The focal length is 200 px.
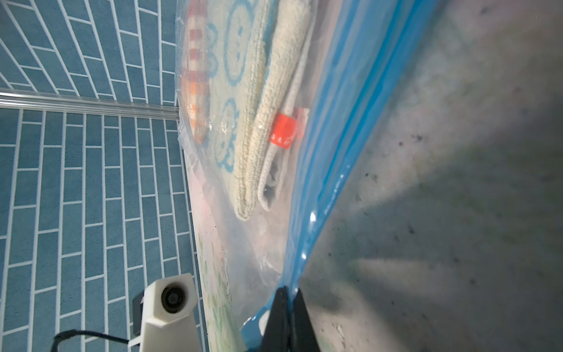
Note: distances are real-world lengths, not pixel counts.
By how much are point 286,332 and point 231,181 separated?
11.7 cm

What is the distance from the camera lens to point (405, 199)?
73 mm

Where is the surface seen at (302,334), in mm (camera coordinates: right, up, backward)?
(6, -47, -66)

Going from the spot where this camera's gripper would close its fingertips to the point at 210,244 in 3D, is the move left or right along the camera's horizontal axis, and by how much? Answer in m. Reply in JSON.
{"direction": "left", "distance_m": 0.142}

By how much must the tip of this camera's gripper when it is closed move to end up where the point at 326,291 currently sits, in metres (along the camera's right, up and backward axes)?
(0.024, -0.007, -0.018)

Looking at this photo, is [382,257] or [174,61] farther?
[174,61]

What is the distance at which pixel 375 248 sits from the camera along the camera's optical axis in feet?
0.279

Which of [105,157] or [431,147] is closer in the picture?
[431,147]

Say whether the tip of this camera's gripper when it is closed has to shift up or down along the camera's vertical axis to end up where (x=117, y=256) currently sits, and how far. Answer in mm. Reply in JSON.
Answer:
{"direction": "down", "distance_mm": 131}

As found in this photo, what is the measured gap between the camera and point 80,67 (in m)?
0.508

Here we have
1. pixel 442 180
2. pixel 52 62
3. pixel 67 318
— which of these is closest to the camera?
pixel 442 180

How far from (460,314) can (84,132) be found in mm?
844

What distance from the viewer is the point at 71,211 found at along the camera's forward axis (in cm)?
50.9

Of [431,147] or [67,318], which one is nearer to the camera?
[431,147]

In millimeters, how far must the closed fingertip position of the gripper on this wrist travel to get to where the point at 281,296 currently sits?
11

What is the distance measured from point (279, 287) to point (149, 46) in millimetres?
650

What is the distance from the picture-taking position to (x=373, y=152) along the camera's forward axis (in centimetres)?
8.2

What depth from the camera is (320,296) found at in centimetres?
11.8

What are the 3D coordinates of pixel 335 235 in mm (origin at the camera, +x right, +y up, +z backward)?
(27, -26, -104)

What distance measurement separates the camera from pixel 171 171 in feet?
2.149

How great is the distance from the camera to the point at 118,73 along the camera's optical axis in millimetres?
547

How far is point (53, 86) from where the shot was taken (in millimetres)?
537

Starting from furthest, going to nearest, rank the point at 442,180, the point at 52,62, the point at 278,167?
the point at 52,62 > the point at 278,167 > the point at 442,180

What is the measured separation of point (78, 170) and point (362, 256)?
756mm

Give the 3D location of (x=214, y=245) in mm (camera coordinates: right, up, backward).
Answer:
(-123, -105, -351)

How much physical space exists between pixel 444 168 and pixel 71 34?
2.333ft

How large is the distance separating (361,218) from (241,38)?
0.131 metres
